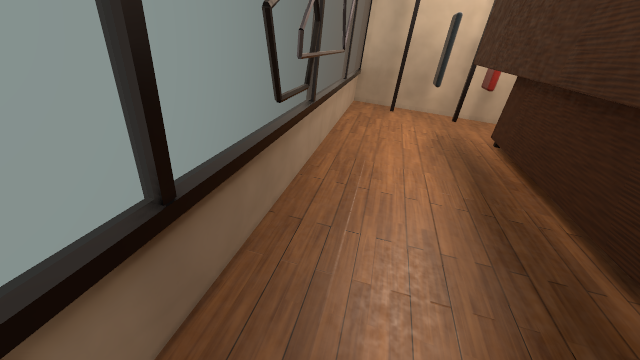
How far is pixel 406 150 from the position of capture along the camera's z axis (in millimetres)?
2867

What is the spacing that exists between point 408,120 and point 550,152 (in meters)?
2.048

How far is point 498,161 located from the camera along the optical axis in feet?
9.456

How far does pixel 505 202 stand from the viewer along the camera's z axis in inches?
82.06

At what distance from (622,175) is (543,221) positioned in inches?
20.44

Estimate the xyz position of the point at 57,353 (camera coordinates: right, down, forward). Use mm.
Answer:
(-552, 365, 556)

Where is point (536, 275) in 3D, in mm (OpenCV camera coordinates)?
(1154, 509, 1411)

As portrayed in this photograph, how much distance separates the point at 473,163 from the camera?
274.8 centimetres

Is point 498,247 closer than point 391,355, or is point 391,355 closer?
point 391,355

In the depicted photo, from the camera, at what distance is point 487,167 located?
2.693 m

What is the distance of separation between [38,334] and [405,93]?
491.6 cm

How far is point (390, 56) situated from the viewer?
4.415 m

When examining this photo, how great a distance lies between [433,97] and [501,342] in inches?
165.84

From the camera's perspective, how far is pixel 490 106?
437.2 centimetres

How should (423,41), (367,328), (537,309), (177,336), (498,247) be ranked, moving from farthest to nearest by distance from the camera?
(423,41) > (498,247) > (537,309) > (367,328) > (177,336)

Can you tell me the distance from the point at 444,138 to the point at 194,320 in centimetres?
335.5

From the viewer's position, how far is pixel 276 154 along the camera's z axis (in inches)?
61.72

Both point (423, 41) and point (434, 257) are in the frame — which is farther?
point (423, 41)

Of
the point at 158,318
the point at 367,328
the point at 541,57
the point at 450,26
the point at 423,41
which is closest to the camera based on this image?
the point at 158,318

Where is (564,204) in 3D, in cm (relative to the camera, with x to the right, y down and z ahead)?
(175.0, 17.5, 189.5)

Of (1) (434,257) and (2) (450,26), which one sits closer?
(1) (434,257)

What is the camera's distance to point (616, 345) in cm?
110.3

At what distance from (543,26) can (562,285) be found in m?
1.662
